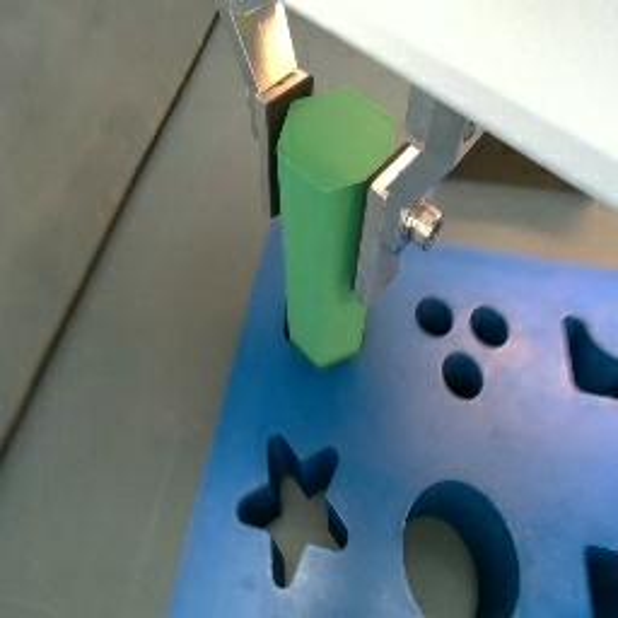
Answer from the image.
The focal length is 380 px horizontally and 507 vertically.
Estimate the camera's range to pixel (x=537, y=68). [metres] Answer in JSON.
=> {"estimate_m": 0.065}
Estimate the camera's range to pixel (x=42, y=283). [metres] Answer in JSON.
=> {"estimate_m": 0.248}
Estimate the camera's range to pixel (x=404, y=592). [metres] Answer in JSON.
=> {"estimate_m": 0.137}
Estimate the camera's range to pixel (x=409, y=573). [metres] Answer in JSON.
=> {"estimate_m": 0.177}
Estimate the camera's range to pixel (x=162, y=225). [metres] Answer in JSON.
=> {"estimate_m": 0.294}
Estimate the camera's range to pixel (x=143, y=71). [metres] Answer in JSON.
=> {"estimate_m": 0.330}
